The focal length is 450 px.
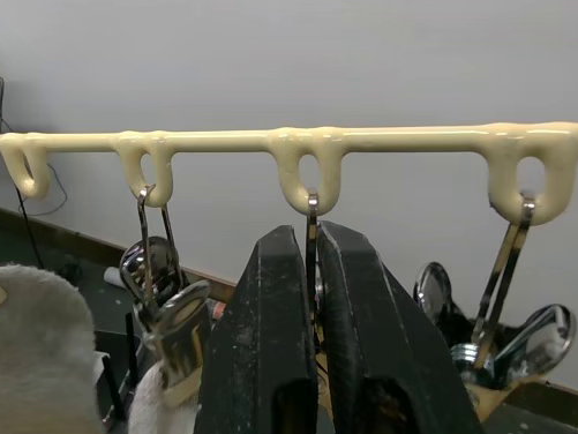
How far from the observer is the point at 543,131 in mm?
105

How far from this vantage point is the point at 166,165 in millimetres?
137

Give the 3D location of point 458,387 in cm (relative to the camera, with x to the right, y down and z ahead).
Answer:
(2.3, 2.3, 6.4)

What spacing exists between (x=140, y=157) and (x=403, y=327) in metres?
0.101

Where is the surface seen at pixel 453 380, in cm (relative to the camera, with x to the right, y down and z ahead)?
(2.3, 2.3, 6.4)

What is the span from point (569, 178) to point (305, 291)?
0.075 metres

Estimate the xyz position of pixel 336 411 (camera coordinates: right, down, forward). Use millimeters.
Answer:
(7, 29, 69)

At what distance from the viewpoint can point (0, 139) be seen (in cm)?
14.7

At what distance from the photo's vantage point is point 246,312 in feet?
0.236

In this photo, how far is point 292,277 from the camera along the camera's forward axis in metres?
0.077

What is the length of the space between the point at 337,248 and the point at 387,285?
0.013m

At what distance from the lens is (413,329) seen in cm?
7.0

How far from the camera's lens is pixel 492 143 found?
10.6 cm

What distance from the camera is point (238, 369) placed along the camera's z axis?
0.063m

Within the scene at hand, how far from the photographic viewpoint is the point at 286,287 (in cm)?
7.5
